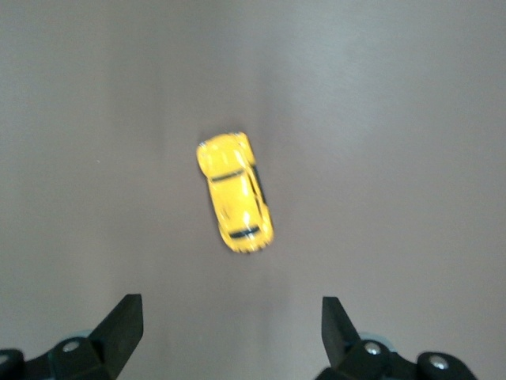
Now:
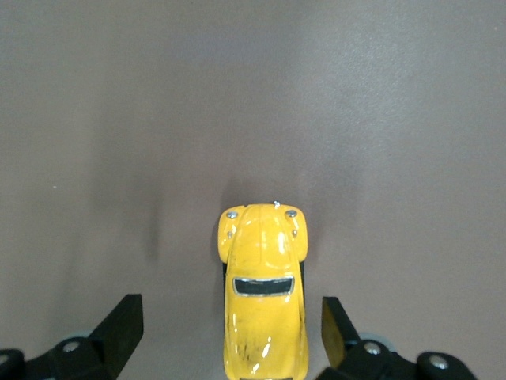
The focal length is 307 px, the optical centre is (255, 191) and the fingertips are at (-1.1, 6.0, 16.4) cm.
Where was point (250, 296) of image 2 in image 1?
[221, 183]
